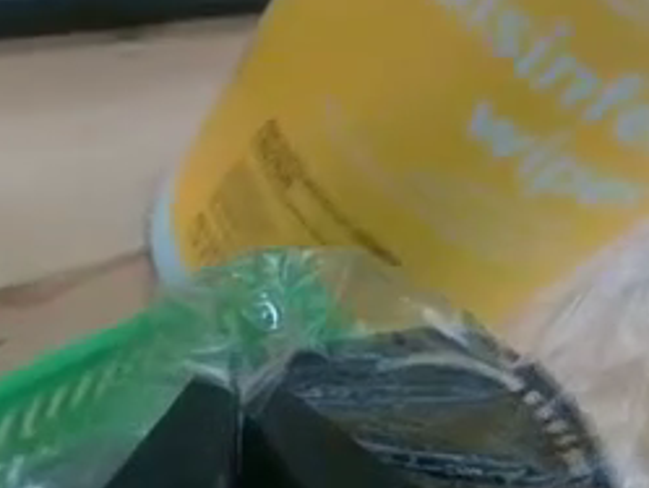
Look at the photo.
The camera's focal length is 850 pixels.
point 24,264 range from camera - 243 mm
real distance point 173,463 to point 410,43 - 121 mm
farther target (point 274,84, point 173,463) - point 274,84
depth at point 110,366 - 183 mm
